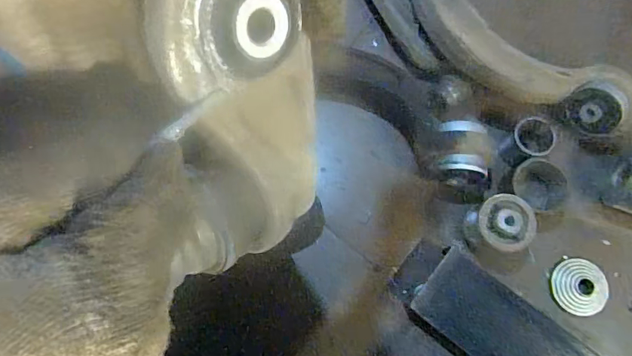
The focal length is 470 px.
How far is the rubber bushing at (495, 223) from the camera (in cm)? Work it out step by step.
Opposite edges: (462, 223), (537, 223)
Real size ≈ 9.9 cm
Apparent size = 537 − 462 = 75 px
Depth = focal length × real size ÷ apparent size = 470 × 9.9 ÷ 75 = 62.0 cm
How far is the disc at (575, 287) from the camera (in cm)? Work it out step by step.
Opposite edges: (549, 286), (609, 286)
Real size ≈ 8.2 cm
Apparent size = 609 − 549 = 60 px
Depth = focal length × real size ÷ apparent size = 470 × 8.2 ÷ 60 = 64.2 cm
